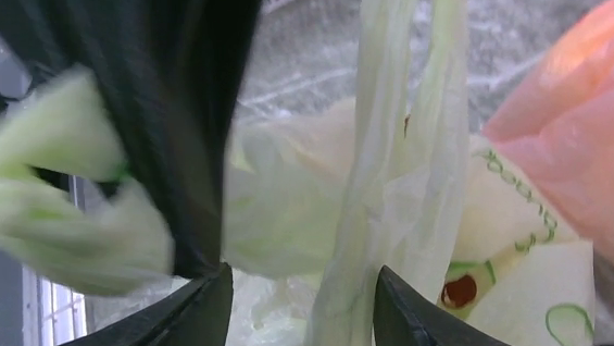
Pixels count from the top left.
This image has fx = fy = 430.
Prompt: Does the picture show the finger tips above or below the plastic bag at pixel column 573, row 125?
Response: Below

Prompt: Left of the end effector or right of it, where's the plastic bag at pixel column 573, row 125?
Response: Right

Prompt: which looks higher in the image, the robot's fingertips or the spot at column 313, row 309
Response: The robot's fingertips

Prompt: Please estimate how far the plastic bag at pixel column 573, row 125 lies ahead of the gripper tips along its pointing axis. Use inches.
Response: Approximately 4.3 inches

